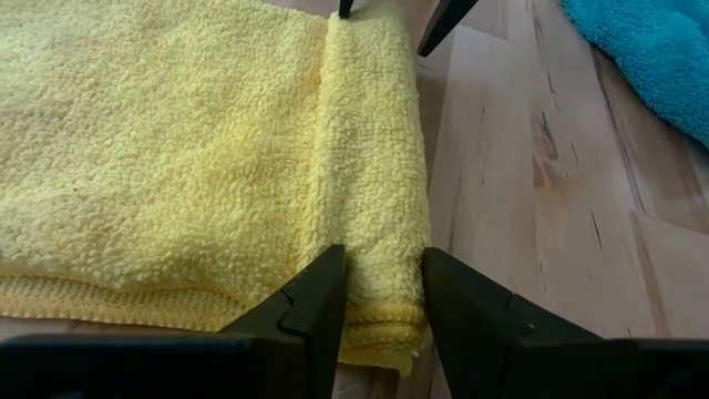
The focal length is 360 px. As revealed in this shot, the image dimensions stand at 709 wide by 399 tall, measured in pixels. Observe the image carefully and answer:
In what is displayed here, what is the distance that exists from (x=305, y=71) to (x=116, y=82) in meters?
0.071

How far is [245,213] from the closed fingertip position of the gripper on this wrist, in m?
0.048

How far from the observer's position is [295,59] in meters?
0.149

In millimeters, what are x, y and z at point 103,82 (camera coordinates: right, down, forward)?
(-96, -45, 134)

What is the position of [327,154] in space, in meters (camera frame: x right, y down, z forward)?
(-0.010, -0.016, 0.121)

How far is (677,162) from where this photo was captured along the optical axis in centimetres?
15.4

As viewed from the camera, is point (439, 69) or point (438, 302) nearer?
point (438, 302)

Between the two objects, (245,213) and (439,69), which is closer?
(245,213)

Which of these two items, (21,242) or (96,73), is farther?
(96,73)

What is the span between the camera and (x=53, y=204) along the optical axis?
0.350ft

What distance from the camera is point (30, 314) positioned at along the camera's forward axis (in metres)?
0.099

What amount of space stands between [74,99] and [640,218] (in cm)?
21.6

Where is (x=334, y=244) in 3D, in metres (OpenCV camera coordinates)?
(-0.007, 0.012, 0.105)

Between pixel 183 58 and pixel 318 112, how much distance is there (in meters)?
0.062

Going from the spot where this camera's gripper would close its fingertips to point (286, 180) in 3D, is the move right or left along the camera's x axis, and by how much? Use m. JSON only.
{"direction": "left", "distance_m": 0.034}

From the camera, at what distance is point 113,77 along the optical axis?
136 mm

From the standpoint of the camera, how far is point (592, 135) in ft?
0.505

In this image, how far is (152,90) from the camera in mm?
135

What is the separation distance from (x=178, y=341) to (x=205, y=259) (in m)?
0.074

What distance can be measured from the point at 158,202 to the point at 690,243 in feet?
0.623

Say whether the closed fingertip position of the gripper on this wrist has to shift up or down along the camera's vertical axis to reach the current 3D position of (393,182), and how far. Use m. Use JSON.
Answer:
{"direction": "up", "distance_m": 0.026}

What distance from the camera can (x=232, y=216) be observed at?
11.0 centimetres

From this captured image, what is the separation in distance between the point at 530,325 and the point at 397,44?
123mm

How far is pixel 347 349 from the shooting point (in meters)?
0.098

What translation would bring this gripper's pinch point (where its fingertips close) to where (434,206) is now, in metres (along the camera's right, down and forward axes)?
(0.017, -0.018, 0.015)
